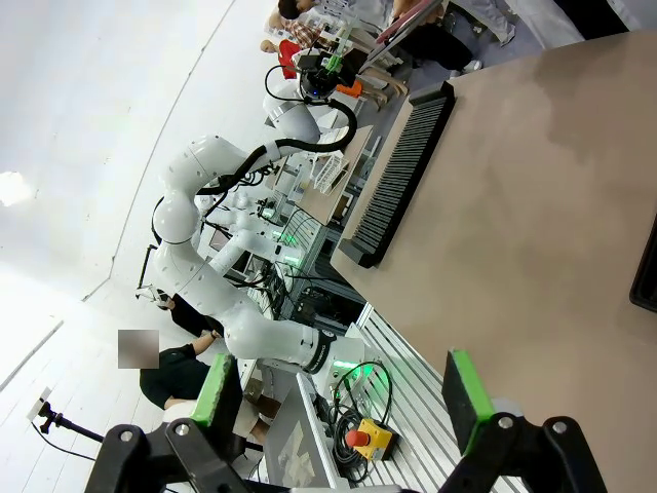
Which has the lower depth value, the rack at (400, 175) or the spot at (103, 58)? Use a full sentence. For the rack at (400, 175) versus the spot at (103, 58), closer to the camera is the rack at (400, 175).
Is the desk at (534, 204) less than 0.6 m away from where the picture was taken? yes
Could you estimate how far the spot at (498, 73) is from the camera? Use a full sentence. The spot at (498, 73) has a depth from the camera of 0.653 m.
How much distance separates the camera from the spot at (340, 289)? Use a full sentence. The distance from the camera to the spot at (340, 289) is 2.262 m.
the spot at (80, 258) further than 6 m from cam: no
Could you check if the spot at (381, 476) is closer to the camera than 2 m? yes
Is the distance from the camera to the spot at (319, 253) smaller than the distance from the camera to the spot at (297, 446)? no
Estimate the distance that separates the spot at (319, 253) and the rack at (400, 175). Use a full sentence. A straight line from the spot at (319, 253) to the rack at (400, 175) would be 1.420 m long.
